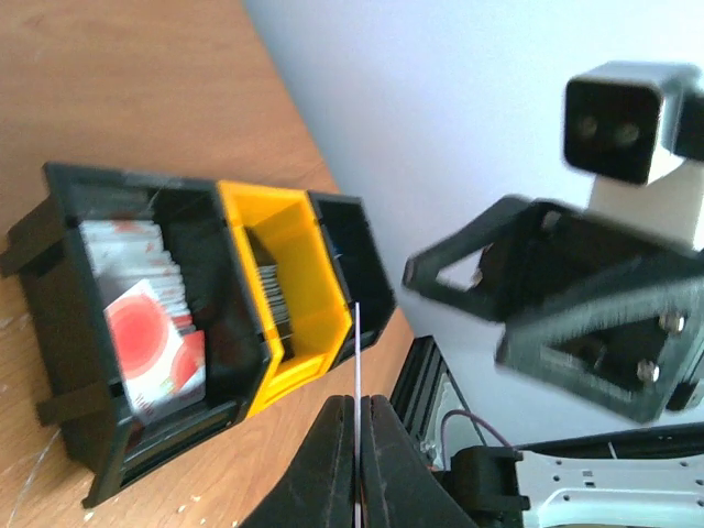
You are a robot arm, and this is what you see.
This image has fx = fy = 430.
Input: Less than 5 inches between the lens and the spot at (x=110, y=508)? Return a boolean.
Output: false
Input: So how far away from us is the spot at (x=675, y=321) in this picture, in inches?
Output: 5.7
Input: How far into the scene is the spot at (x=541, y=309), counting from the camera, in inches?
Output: 5.5
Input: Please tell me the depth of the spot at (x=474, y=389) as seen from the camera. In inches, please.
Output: 31.2
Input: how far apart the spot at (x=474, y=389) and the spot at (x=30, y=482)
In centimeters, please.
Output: 70.1
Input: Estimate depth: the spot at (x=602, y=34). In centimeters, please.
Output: 52.8
